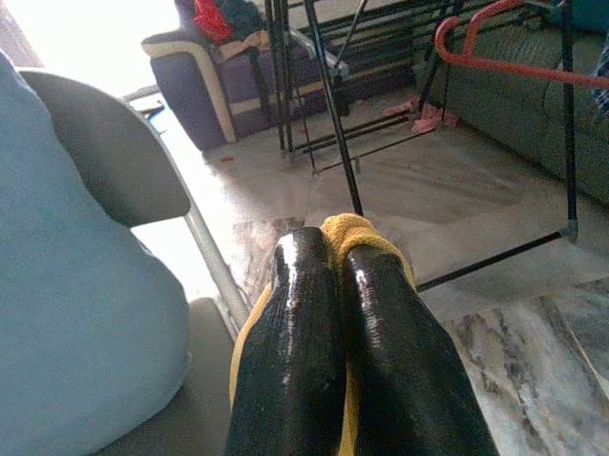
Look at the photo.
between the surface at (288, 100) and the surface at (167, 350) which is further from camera surface at (288, 100)
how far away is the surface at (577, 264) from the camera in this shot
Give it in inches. 38.4
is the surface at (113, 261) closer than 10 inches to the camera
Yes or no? No
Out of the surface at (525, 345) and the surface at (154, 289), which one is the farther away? surface at (525, 345)
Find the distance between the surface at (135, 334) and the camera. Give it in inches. 14.9
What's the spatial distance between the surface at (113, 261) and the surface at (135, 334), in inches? 3.0
